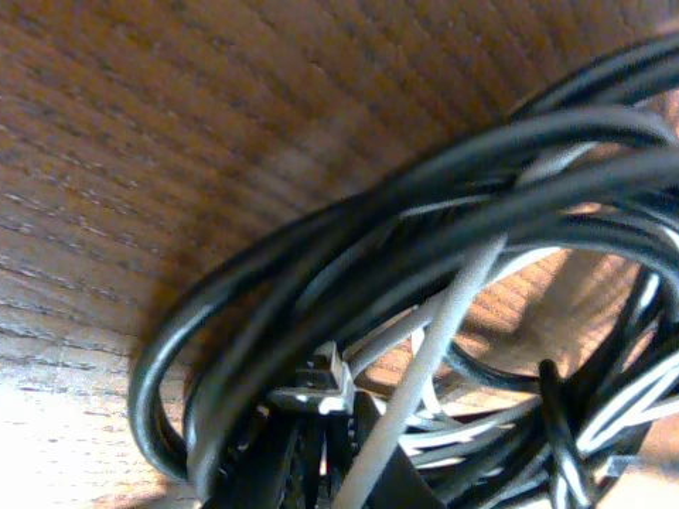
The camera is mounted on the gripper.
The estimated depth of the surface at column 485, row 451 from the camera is twelve centimetres.
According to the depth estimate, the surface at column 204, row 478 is seven centimetres from the camera.
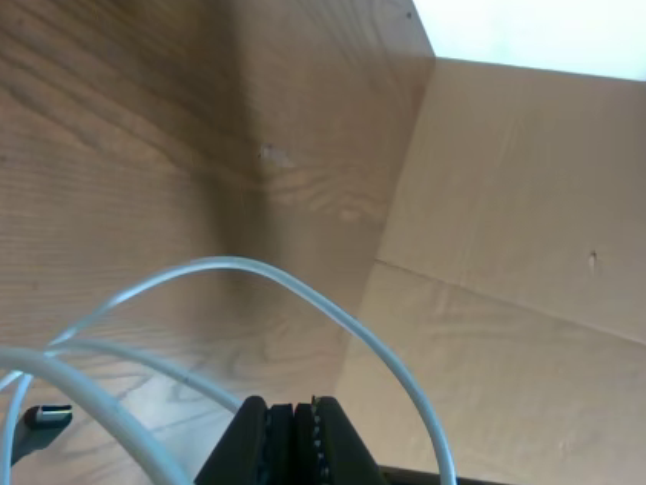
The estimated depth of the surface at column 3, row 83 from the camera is twenty-five centimetres.
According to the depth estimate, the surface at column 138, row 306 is forty centimetres from the camera.
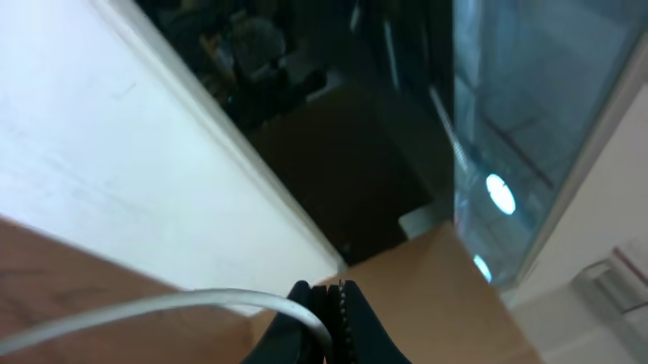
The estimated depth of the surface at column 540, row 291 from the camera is two hundred fifty centimetres.
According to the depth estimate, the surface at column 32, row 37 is thirty-six centimetres from the camera.
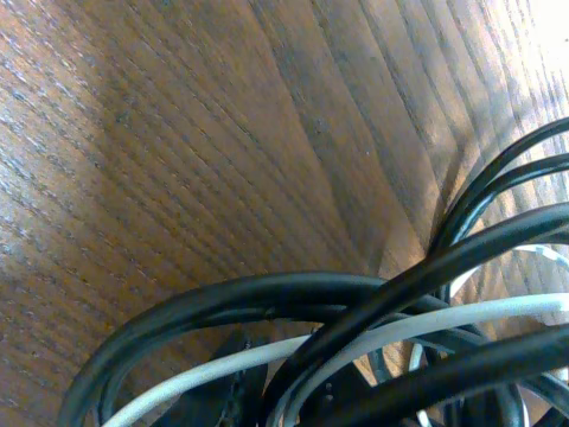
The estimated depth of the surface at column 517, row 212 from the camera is fifteen centimetres.
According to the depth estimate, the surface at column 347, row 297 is eight centimetres from the camera.
